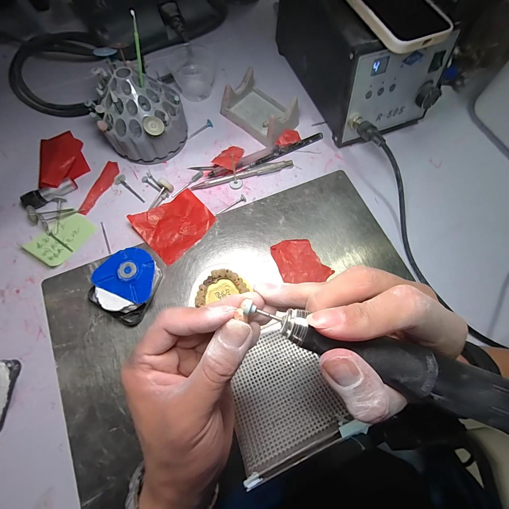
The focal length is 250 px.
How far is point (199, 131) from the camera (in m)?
0.36
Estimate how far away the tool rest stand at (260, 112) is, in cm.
35.4
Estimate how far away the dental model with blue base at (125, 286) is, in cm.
27.4
